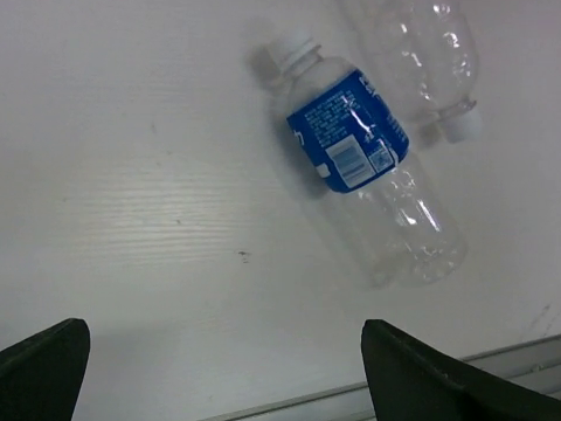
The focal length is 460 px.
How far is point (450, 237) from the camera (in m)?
0.348
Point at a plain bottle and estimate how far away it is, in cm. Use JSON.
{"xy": [400, 195], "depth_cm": 33.5}
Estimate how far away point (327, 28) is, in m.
0.358
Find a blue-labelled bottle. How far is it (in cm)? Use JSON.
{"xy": [346, 129], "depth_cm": 30.1}
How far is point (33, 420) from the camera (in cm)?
11.2
